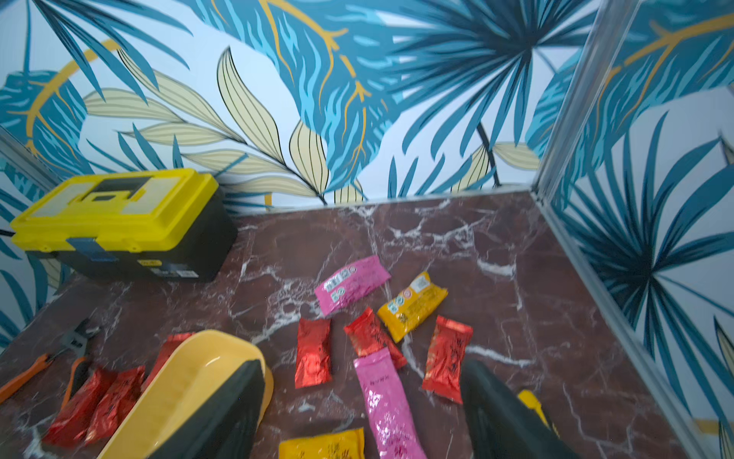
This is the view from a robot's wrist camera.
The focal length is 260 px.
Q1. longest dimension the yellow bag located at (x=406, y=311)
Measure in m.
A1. 0.09 meters

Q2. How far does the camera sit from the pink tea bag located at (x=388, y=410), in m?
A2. 0.30 meters

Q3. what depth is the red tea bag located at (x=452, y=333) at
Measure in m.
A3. 0.33 meters

